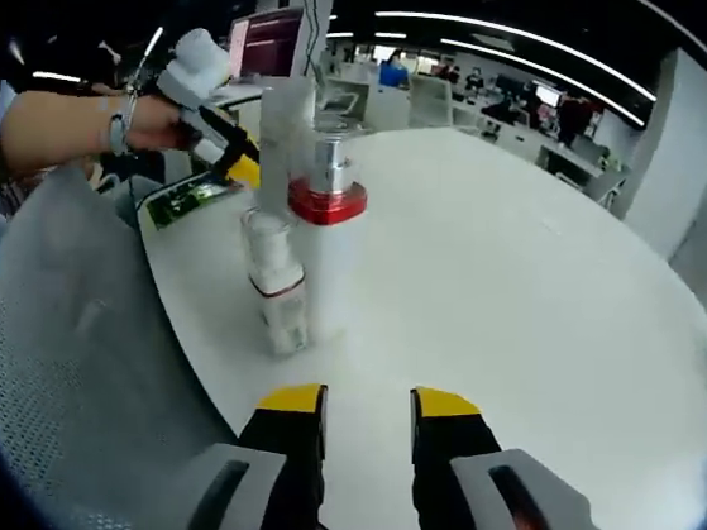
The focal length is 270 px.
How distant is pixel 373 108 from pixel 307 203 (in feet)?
10.16

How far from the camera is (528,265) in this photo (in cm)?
33.1

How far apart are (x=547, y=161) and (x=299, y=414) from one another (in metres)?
2.73

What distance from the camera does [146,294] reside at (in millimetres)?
228

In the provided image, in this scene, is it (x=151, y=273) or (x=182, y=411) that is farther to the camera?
(x=151, y=273)

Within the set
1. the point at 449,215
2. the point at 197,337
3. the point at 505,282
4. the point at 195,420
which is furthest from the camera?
the point at 449,215

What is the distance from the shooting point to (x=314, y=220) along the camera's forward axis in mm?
133

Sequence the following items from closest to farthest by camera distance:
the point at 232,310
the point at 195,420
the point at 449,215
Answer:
the point at 195,420 → the point at 232,310 → the point at 449,215

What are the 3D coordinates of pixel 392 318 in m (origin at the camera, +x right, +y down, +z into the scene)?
(0.036, 0.049, 0.242)

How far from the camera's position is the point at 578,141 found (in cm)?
221.4

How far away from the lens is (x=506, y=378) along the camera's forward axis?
7.82 inches

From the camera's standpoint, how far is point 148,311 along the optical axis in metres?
0.21

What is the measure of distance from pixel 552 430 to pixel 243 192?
49.8 cm

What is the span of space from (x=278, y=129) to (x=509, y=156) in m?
1.01

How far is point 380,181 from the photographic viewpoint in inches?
18.20

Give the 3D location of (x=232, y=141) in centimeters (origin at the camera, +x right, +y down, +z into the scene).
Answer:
(-15.7, -15.7, 28.9)

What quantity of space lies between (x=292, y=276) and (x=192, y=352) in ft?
0.43

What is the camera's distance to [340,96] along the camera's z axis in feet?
8.45

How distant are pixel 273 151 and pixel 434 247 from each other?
240 mm

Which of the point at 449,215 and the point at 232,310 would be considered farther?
the point at 449,215

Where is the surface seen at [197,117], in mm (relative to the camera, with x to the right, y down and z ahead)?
(-166, -155, 215)

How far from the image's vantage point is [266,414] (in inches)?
3.05

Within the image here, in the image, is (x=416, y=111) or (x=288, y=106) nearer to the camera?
(x=288, y=106)
